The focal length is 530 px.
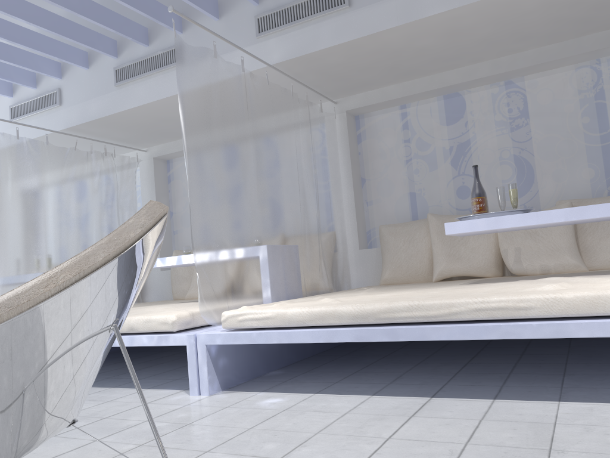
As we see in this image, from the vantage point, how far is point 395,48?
141 inches

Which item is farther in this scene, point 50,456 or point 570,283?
point 570,283

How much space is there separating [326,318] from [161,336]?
0.93m

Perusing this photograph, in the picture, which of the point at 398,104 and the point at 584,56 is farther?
the point at 398,104

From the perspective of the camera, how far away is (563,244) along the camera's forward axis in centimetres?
346

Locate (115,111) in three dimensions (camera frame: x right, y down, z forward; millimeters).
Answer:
(-1563, -968, 4367)

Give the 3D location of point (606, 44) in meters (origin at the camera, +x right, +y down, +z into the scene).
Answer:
(2.04, -1.25, 3.58)

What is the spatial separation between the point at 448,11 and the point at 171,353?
10.5ft

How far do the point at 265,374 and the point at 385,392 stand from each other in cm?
90

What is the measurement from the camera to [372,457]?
1.54 m

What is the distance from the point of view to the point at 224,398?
2.48 m

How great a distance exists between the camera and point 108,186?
5.03 m

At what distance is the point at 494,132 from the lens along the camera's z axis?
13.4ft

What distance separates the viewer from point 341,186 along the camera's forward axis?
4413mm

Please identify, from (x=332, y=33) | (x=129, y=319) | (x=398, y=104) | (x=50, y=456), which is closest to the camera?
(x=50, y=456)

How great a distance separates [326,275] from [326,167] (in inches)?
34.6

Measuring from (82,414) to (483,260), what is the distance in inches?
107

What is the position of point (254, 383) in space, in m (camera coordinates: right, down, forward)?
(-0.27, 0.81, 2.76)

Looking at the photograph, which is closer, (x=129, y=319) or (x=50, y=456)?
(x=50, y=456)

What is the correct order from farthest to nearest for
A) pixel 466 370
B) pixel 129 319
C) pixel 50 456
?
pixel 129 319 → pixel 466 370 → pixel 50 456

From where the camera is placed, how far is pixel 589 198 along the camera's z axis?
11.9 feet

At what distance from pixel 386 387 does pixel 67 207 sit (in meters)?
3.46

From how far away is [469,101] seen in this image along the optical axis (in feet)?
13.8
